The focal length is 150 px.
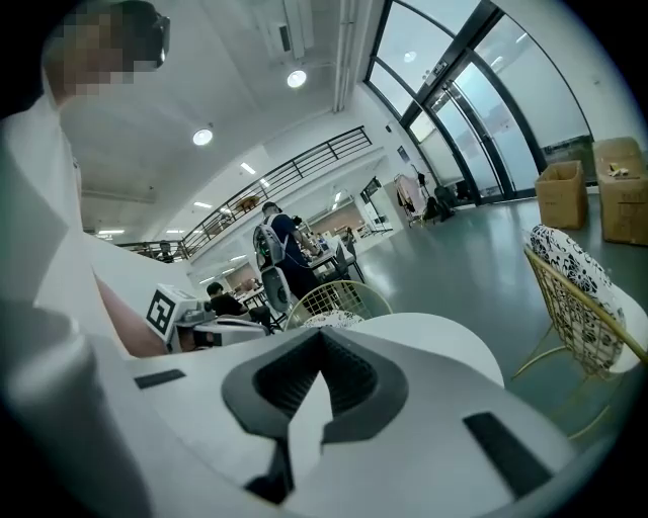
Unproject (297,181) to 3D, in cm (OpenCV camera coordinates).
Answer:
(-75.6, -216.5, 426.0)

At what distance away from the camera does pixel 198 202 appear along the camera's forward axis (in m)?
4.554

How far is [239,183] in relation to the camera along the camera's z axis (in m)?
4.682

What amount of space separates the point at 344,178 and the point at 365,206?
4.502 feet

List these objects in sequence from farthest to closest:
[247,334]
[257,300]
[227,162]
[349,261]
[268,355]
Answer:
[227,162]
[257,300]
[349,261]
[247,334]
[268,355]

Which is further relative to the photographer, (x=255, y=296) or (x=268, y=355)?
(x=255, y=296)

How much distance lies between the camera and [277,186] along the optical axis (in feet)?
14.340

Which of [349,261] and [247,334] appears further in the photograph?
[349,261]

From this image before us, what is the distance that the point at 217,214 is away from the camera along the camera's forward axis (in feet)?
15.754

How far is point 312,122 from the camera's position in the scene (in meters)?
4.165

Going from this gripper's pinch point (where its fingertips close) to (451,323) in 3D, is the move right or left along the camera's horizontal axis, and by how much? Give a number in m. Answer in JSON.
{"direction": "right", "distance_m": 0.309}

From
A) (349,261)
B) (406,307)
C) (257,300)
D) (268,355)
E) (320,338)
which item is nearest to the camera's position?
(268,355)

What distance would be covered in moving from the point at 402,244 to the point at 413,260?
1109mm

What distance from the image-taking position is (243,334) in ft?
0.615

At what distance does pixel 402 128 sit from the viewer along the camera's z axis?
10.244 feet

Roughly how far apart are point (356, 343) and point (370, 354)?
0.040 ft

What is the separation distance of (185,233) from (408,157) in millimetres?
8225

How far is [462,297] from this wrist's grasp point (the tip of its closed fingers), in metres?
1.772

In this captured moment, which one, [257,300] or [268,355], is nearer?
[268,355]

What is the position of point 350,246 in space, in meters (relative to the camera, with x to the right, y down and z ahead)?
(0.439, -0.131, 2.373)

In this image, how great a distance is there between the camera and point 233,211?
185.37 inches

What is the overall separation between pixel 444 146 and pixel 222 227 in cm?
674.6

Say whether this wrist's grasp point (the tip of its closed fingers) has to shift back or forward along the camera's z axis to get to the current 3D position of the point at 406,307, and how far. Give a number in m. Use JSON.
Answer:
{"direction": "forward", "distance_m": 1.475}

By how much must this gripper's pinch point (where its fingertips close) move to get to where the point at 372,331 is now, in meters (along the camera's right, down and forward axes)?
(0.154, 0.176, 0.312)

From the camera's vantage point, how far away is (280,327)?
2.483m

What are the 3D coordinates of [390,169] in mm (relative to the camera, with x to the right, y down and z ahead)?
(2174, -2748, 4343)

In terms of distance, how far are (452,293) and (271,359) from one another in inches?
74.29
